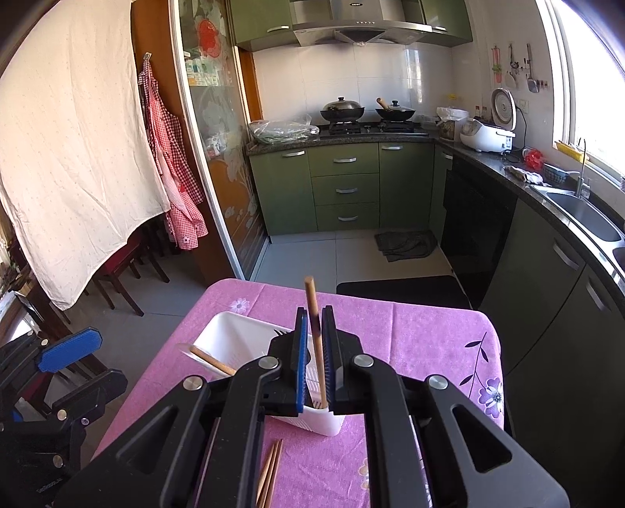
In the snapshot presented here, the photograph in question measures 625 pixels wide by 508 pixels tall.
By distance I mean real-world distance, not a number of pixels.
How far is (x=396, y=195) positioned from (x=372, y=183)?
208mm

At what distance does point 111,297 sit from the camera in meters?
1.67

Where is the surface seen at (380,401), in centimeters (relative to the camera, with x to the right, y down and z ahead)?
(2.0, 4.2, 5.9)

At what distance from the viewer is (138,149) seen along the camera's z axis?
85.3cm

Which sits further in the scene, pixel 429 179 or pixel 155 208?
pixel 429 179

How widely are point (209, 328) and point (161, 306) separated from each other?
5.479 ft

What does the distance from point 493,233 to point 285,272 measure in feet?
4.30

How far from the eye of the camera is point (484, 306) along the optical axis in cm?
94.3

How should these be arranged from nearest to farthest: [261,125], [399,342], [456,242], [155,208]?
1. [399,342]
2. [155,208]
3. [456,242]
4. [261,125]

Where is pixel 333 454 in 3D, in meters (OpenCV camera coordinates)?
(0.028, 0.244, 0.224)

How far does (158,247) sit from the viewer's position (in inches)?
79.75

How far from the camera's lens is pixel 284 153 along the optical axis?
1.49m

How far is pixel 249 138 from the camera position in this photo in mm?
1598

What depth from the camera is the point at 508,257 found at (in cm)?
72.7

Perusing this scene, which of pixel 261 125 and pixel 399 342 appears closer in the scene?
pixel 399 342

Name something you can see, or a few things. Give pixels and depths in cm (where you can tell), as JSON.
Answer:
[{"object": "dark mat", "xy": [398, 289], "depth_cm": 137.9}, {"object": "basket", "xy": [234, 326], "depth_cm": 23.5}, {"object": "sink counter", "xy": [577, 211]}]

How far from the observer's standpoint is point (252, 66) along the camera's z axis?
1.50 meters

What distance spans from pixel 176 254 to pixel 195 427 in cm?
237.3
